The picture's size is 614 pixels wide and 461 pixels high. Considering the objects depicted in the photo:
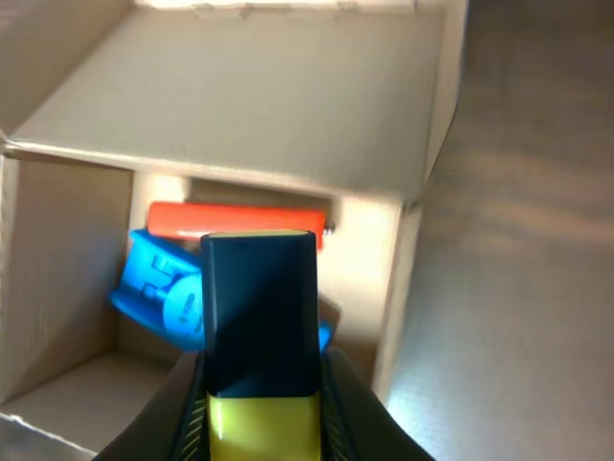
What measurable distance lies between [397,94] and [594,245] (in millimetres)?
138

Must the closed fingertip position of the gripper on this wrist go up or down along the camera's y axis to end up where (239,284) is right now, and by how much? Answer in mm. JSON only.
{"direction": "up", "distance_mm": 24}

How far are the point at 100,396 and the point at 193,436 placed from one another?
205mm

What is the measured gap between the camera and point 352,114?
0.567ft

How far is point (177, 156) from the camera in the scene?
0.168m

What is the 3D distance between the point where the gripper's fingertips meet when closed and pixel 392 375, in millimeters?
177

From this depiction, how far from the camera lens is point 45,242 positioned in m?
0.212

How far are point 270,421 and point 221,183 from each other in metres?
0.205

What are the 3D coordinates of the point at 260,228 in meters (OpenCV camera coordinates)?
(-0.026, -0.001, 0.228)

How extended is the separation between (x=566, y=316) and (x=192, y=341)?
20.9 cm

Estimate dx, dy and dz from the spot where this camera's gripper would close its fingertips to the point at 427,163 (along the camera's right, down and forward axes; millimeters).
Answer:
(51, -58, 56)

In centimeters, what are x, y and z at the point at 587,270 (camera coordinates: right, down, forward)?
(14.6, 2.1, 22.8)

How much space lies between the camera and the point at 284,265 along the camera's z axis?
8.1 cm

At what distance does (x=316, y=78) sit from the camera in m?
0.191

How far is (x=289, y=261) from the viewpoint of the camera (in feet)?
0.267

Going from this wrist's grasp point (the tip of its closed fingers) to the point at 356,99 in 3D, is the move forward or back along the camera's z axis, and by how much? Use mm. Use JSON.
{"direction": "forward", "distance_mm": 84}

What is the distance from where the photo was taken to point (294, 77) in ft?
0.630

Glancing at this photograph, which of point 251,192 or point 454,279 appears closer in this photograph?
point 454,279

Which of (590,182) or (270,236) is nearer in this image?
(270,236)

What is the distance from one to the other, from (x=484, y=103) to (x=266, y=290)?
201mm

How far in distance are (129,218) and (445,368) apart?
22.6 cm

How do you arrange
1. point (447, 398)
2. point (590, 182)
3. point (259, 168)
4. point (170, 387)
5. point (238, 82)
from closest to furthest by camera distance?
point (170, 387), point (259, 168), point (238, 82), point (590, 182), point (447, 398)

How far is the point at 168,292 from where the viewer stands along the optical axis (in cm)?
25.7

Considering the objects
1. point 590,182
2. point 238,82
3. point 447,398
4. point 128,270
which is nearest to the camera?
point 238,82

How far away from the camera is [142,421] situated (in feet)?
0.211

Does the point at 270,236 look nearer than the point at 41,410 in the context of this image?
Yes

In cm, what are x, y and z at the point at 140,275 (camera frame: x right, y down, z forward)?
(-11.3, 3.1, 27.2)
